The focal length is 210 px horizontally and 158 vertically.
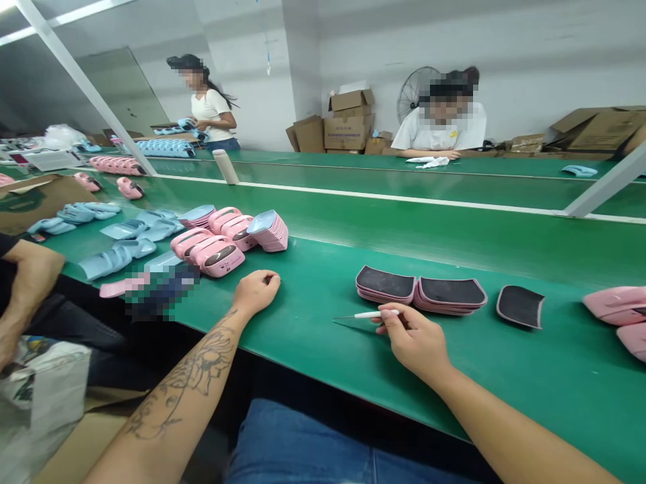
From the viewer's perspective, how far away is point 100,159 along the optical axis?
1.283m

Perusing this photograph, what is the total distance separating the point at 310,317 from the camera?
42.4cm

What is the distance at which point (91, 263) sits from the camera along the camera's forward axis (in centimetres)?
57.1

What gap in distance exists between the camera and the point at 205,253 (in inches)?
19.21

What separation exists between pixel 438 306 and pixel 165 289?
58.8 centimetres

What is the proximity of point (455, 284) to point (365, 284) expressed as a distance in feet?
0.547

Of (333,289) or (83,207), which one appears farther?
(83,207)

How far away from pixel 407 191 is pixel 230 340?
1.484 m

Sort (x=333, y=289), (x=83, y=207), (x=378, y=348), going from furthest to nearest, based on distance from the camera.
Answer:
(x=83, y=207) → (x=333, y=289) → (x=378, y=348)

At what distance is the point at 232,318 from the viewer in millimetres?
378

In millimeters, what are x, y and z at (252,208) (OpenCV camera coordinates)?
(-362, -227, 1051)

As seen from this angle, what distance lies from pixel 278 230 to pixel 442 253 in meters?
0.458

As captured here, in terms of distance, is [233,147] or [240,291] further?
[233,147]

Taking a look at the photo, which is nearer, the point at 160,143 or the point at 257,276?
the point at 257,276

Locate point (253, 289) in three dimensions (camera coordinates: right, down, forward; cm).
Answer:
(-14.2, 12.6, 42.0)

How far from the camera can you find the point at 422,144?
1209 mm

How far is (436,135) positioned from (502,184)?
0.496 meters

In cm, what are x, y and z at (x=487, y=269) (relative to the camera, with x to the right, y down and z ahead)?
(39.3, 8.8, 53.4)

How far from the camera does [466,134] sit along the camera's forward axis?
1159 millimetres

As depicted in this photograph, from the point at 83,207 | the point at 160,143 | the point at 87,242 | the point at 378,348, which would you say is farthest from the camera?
the point at 160,143

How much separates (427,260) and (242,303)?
47.1 cm

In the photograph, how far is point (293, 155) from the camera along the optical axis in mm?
1808

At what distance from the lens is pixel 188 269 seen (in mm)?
497
